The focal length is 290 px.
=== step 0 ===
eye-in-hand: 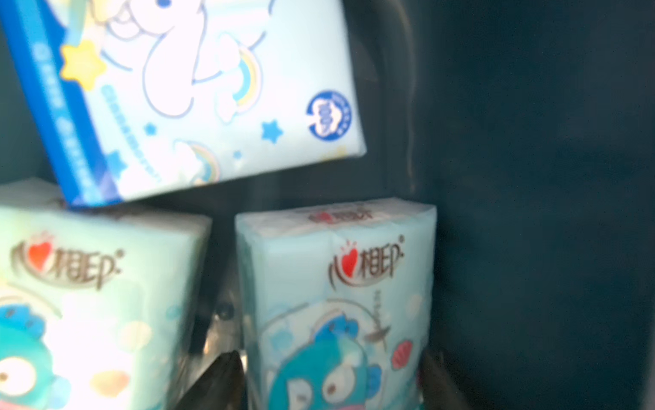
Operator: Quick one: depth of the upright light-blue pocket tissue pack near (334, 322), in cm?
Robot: roughly 6.8cm
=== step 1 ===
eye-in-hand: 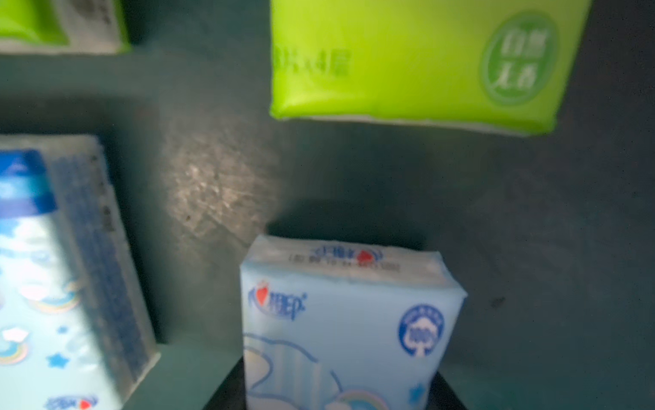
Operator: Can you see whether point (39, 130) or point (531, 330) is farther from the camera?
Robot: point (531, 330)
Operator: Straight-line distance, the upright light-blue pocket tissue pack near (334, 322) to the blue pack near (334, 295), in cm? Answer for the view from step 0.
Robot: roughly 0.6cm
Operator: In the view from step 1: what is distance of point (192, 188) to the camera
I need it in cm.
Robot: roughly 8.4cm
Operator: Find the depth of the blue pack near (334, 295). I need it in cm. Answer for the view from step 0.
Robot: roughly 6.7cm
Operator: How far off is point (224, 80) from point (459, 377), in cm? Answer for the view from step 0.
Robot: roughly 9.0cm
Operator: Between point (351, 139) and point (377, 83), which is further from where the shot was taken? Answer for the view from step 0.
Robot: point (377, 83)
